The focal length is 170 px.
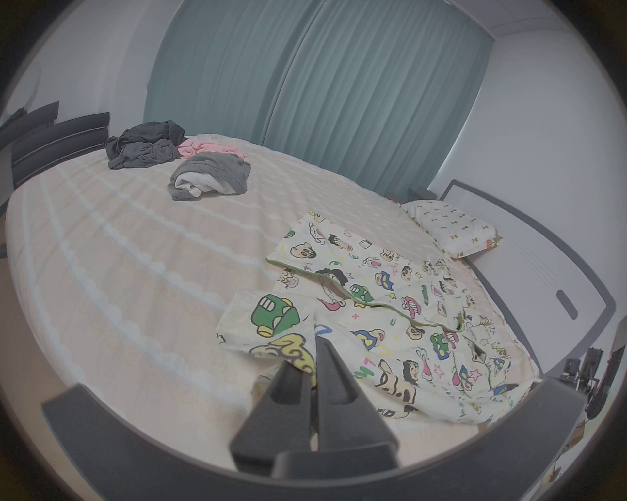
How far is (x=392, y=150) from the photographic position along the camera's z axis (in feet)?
4.464

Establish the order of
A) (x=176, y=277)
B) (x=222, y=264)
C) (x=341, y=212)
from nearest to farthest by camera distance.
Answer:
(x=176, y=277)
(x=222, y=264)
(x=341, y=212)

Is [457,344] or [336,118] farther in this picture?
[336,118]

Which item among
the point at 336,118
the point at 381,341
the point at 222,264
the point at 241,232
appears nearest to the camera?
the point at 381,341

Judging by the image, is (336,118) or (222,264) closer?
(222,264)

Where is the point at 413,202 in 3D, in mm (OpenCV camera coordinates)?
(765, -365, 1137)

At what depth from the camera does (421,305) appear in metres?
0.287

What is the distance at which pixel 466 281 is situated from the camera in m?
0.570

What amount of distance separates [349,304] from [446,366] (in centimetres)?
19.8

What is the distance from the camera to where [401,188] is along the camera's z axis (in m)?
1.574

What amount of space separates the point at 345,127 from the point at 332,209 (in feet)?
4.038

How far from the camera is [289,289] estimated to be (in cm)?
21.7

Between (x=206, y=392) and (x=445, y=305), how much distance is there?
46.6cm

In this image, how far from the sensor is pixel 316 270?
0.795 ft

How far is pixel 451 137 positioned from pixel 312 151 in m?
1.423

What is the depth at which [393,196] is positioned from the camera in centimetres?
161.0

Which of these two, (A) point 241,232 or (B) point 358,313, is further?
(A) point 241,232

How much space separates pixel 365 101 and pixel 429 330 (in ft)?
5.578

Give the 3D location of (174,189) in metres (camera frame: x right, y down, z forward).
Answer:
(-0.287, -0.128, 0.281)

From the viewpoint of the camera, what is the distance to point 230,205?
1.088ft

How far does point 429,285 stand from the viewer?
37.0 centimetres

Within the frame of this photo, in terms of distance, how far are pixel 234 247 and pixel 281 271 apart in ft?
0.268

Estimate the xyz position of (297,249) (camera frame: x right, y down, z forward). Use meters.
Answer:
(-0.025, -0.002, 0.285)
